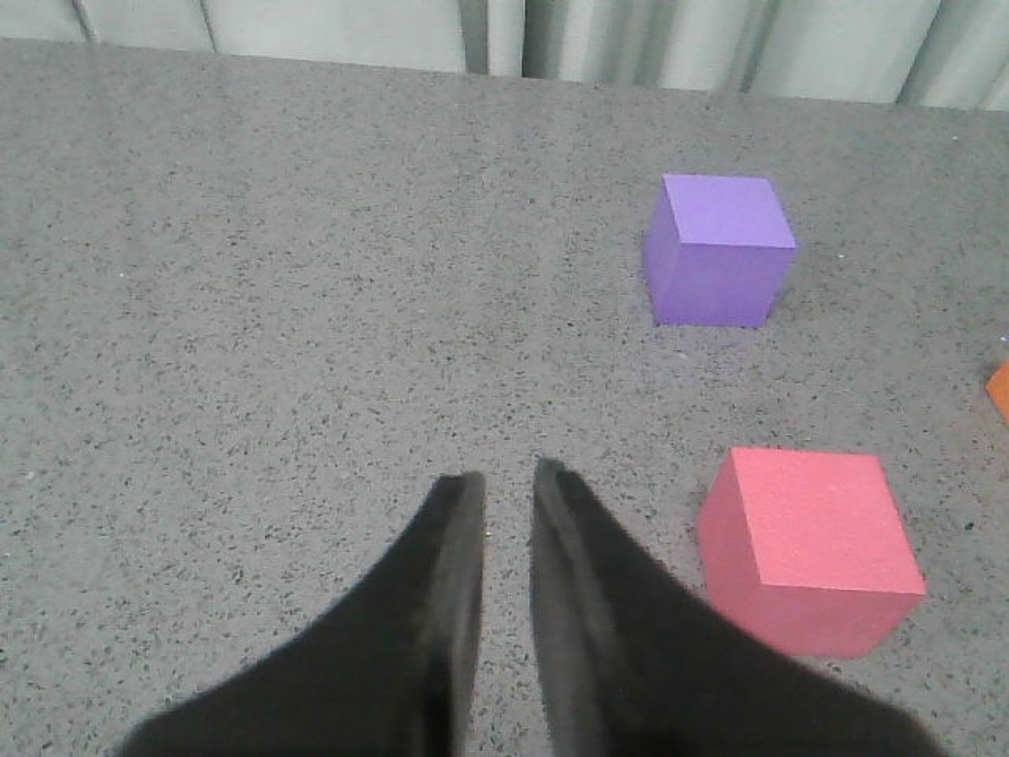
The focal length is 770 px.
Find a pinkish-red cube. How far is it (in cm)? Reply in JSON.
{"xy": [811, 568], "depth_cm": 27.7}
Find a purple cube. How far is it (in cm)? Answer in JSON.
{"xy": [719, 243], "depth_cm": 39.8}
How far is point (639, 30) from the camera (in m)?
0.625
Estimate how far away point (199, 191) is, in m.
0.497
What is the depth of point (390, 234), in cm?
48.1
